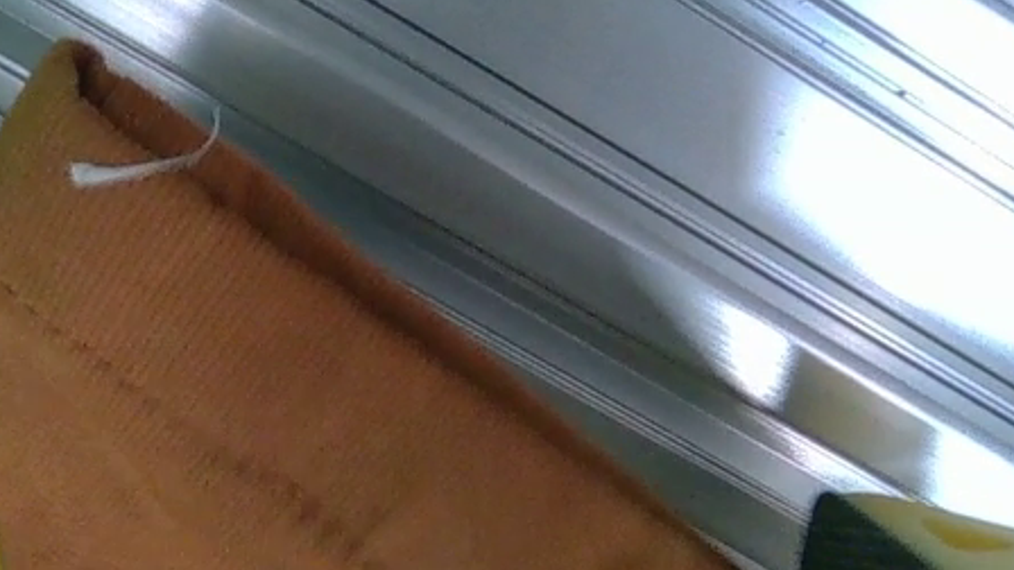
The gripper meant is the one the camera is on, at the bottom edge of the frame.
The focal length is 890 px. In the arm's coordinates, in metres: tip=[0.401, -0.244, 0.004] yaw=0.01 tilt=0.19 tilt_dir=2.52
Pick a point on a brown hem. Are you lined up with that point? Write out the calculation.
Brown hem: at (290, 428)
Where the gripper would land: (406, 544)
Error right in the image ≈ -0.010 m
Error up in the image ≈ 0.017 m
Image right, in the arm's axes = (cos(yaw), sin(yaw)) = (cos(0.01), sin(0.01)) = (1.000, 0.010)
Image up, in the arm's axes = (-sin(yaw), cos(yaw)) = (-0.010, 1.000)
Move = error right × image right + error up × image up = -0.010 × (1.000, 0.010) + 0.017 × (-0.010, 1.000) = (-0.010, 0.017) m
Target = tip + move = (0.401, -0.244) + (-0.010, 0.017) = (0.391, -0.227) m
Distance to move = √((-0.010)² + 0.017²) = 0.01972 m
Lined up (within 0.02 m)? 0.01972 < 0.02, so yes
